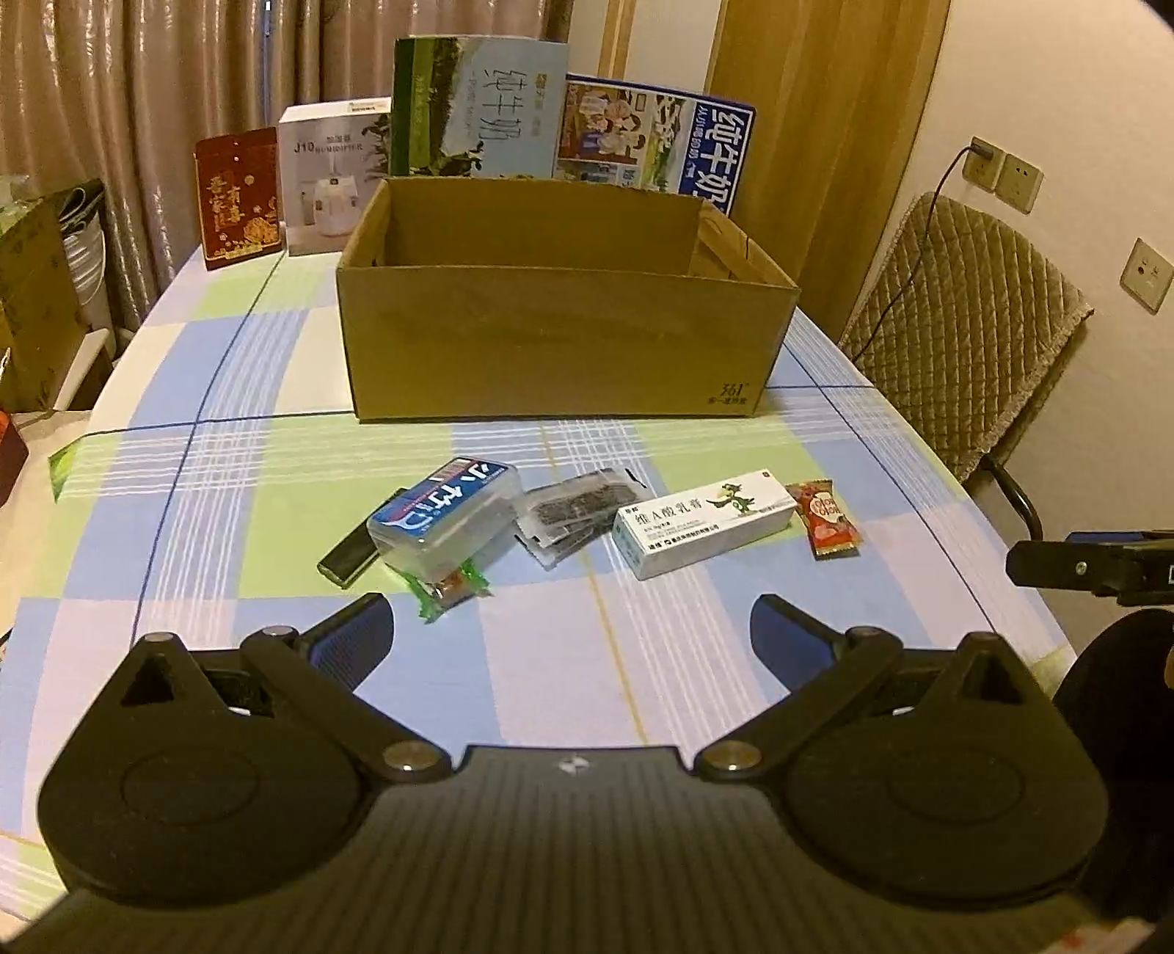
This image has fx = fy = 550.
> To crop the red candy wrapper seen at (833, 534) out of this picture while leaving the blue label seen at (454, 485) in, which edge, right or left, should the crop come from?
right
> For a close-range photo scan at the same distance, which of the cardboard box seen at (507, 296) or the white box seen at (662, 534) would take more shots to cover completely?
the cardboard box
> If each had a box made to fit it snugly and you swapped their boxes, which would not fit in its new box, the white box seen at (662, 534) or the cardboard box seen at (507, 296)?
the cardboard box
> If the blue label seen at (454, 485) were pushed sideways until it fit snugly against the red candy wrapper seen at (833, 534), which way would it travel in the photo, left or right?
right
